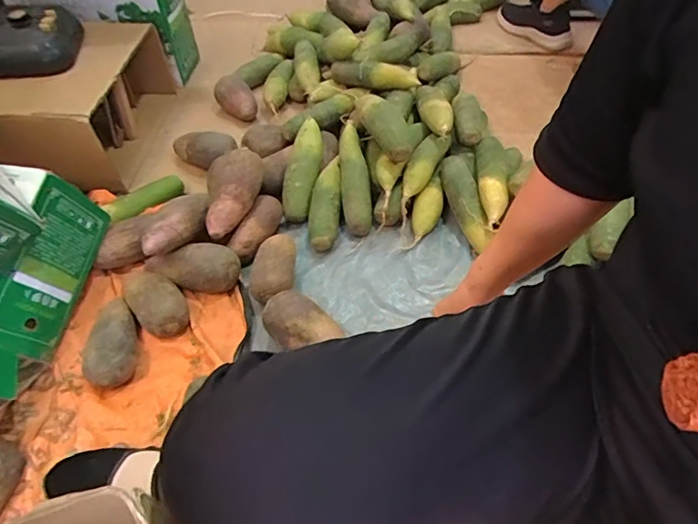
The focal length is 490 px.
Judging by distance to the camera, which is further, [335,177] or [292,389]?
[335,177]

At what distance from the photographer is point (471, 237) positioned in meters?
0.860

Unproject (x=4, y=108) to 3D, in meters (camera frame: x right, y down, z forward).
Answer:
(-0.687, -0.307, 1.021)

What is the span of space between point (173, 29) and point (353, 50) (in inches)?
18.89

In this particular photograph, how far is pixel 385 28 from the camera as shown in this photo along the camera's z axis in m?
1.227

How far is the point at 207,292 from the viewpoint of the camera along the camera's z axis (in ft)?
2.728

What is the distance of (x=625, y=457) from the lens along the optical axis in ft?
0.928

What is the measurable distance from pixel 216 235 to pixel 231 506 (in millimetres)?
633

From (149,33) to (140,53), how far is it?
0.155ft

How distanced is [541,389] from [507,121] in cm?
94.3

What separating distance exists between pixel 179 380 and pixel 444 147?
627mm

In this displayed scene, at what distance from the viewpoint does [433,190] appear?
3.010 ft

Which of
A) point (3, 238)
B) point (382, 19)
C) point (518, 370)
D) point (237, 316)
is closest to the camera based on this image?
point (518, 370)

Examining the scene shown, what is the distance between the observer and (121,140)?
111.5 cm

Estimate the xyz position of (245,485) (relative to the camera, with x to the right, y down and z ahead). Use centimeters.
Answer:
(-5.0, 10.8, 23.6)

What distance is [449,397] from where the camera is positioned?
0.882 feet

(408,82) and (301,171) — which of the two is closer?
(301,171)

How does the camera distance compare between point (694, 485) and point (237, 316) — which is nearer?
point (694, 485)

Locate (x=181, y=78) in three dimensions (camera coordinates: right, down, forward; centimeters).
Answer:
(-42.6, -46.8, 128.2)

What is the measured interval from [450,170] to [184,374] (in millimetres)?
571

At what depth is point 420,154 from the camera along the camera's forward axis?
3.000 ft

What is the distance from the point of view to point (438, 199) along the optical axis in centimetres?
92.1

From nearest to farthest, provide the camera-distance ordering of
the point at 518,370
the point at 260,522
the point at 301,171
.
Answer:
1. the point at 260,522
2. the point at 518,370
3. the point at 301,171
